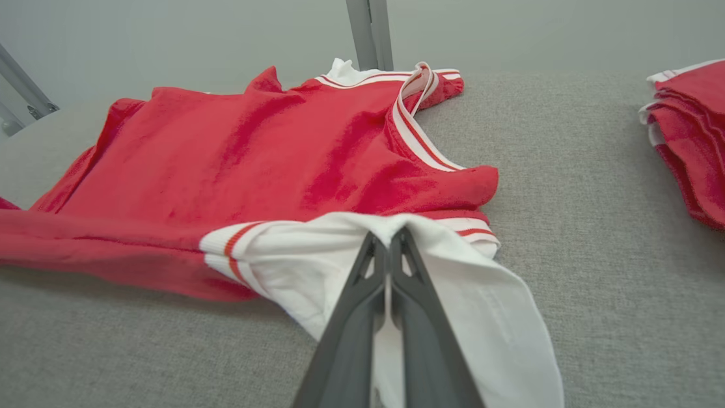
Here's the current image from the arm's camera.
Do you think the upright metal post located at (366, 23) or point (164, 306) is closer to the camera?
point (164, 306)
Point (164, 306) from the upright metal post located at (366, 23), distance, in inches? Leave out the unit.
23.6
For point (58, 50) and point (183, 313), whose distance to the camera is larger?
point (58, 50)
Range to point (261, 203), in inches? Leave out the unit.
9.3
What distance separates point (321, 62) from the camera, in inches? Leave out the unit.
27.5
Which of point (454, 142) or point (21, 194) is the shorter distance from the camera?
point (454, 142)
